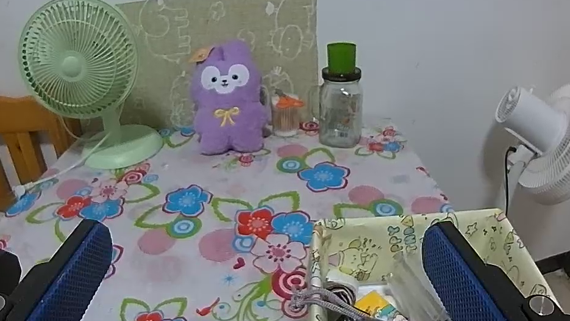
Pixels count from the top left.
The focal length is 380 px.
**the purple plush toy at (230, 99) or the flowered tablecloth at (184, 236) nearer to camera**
flowered tablecloth

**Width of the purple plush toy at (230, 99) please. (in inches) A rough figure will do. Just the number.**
5

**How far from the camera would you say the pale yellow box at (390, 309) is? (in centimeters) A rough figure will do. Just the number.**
28

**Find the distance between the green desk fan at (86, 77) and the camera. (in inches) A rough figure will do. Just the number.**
22

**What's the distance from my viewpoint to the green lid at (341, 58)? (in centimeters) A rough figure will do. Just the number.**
64

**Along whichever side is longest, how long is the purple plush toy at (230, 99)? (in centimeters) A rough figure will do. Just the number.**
22

